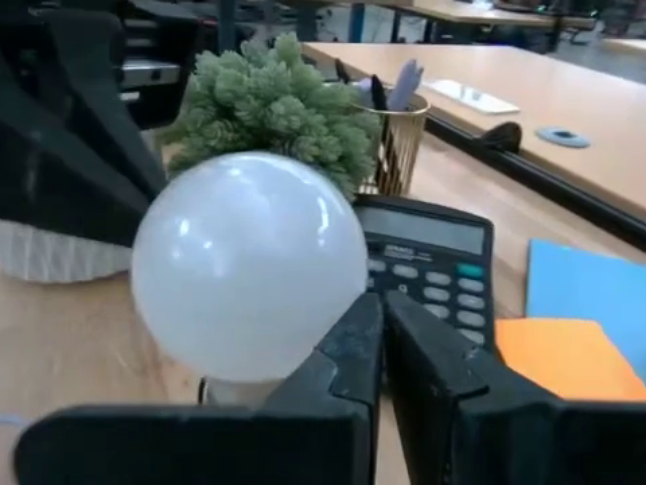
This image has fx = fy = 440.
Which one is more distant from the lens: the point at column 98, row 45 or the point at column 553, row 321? Farther: the point at column 553, row 321
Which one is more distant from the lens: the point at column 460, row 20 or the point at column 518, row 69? Farther: the point at column 460, row 20
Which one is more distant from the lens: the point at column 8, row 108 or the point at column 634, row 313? Farther: the point at column 634, row 313
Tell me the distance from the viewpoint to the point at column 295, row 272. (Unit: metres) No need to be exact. That's 0.11 m.
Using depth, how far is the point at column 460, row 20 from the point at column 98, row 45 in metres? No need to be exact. approx 2.27 m
